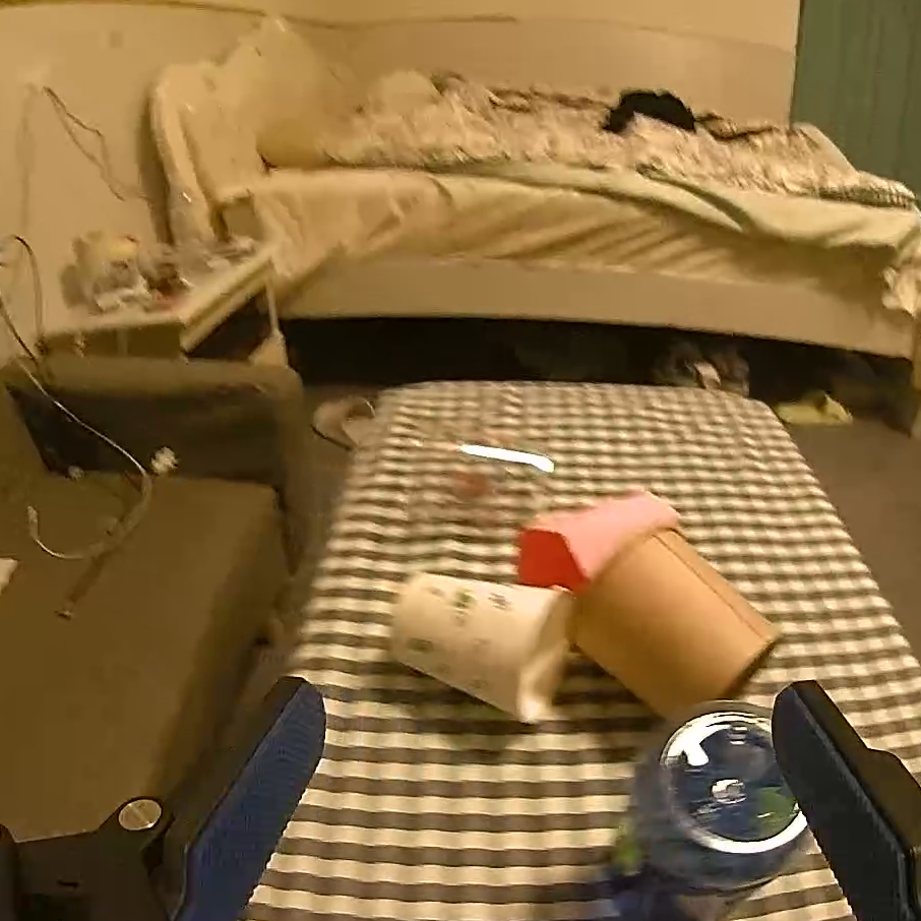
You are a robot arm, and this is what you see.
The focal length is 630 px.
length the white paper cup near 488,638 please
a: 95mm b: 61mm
a
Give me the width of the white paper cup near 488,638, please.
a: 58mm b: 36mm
a
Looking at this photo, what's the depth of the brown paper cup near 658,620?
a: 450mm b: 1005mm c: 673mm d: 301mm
d
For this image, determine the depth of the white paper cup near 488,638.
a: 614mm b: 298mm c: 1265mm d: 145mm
b
